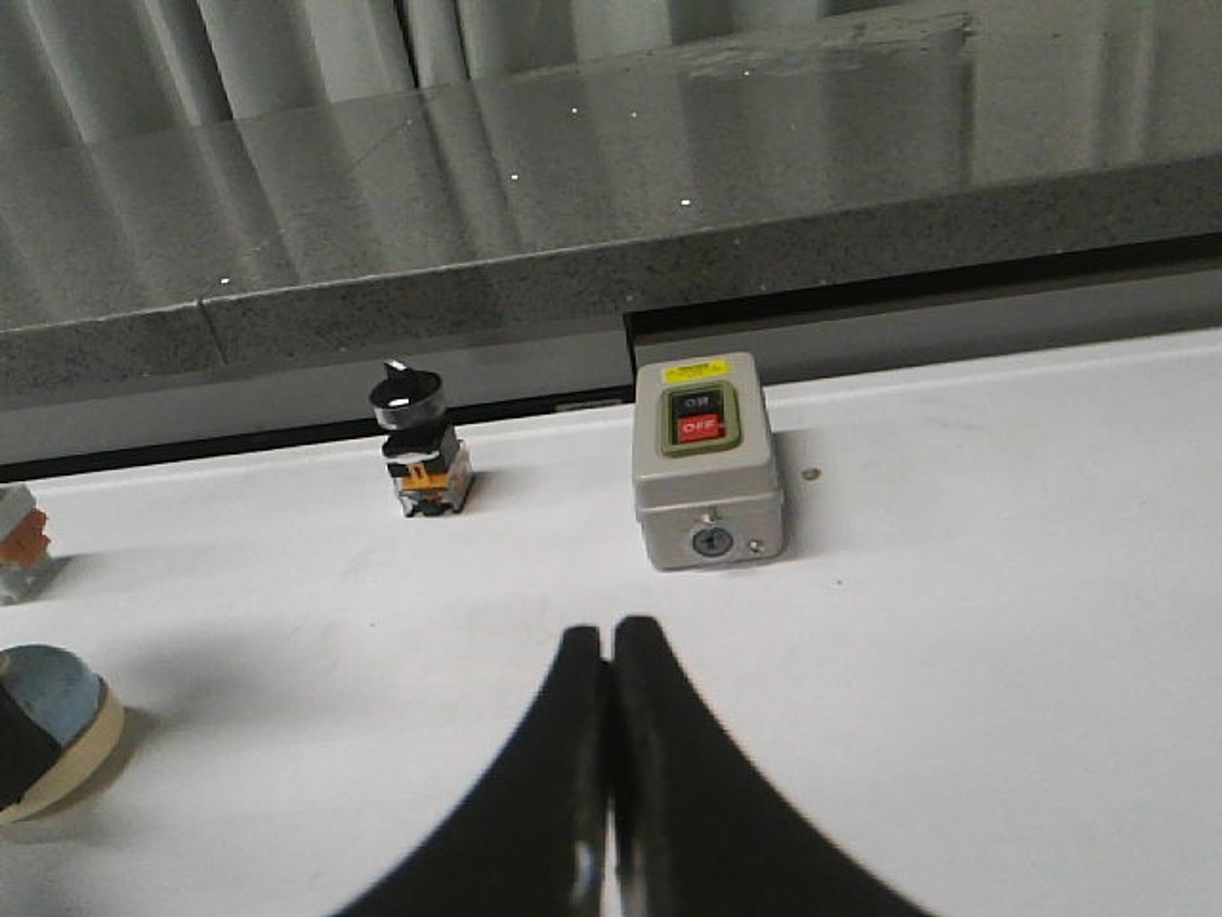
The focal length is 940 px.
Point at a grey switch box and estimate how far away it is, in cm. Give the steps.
Pixel: (707, 482)
Endpoints: (632, 470), (772, 452)
Size in pixels = sqrt((772 - 632)**2 + (470 - 452)**2) = 141 px
Real size ~ 5.6 cm
Depth = focal length * real size / size in pixels = 940 * 5.6 / 141 = 37.3 cm
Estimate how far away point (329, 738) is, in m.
0.349
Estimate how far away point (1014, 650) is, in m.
0.326
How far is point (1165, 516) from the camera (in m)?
0.372
